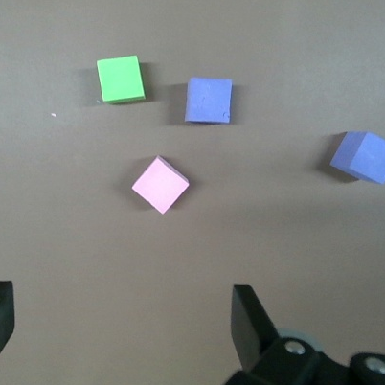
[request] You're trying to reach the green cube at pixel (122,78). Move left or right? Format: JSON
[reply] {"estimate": "left"}
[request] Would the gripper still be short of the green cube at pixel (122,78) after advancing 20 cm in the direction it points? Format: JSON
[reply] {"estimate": true}
